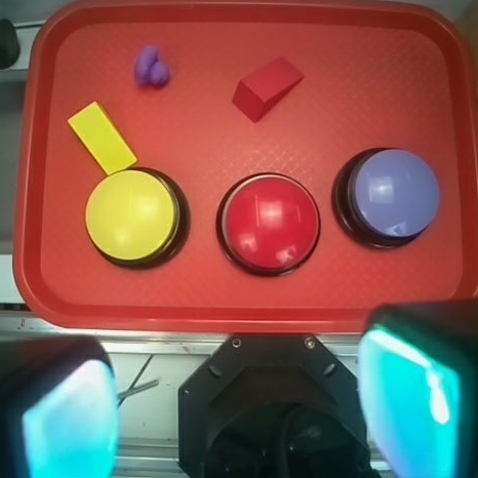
Q: distance between the tray seen at x=463, y=140 and the wedge seen at x=269, y=86? A rough figure will do. Reply in plain English.
=> I get 185 millimetres.
Is the width of the wedge above 50 millimetres?
=> no
How long is the wedge in actual size? A rough figure will do. Reply in plain English.
=> Maybe 62 millimetres.
What's the distance to the tray from the camera position? A rough figure will do. Reply in plain English.
=> It's 299 millimetres away.
please estimate depth for the wedge
A rough figure will do. Reply in plain English.
=> I'd say 287 millimetres.
